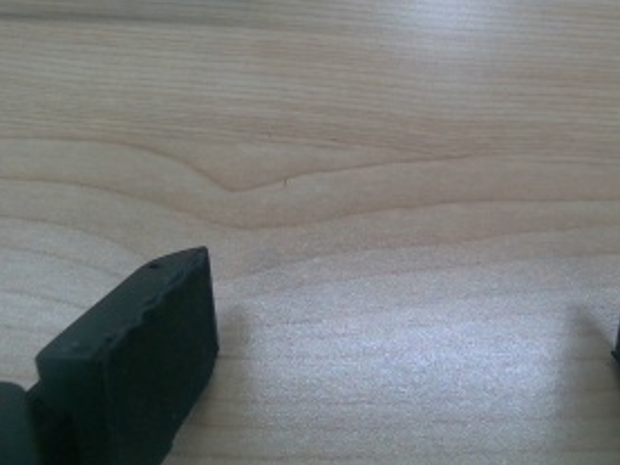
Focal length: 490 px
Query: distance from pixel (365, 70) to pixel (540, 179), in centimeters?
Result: 6.3 centimeters
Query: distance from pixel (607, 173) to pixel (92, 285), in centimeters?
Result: 13.6 centimeters
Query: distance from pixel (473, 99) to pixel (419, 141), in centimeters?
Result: 2.4 centimeters
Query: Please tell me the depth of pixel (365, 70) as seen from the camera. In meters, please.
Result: 0.152 meters
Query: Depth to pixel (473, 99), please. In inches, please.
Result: 5.6 inches
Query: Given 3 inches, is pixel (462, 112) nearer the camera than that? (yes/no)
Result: no
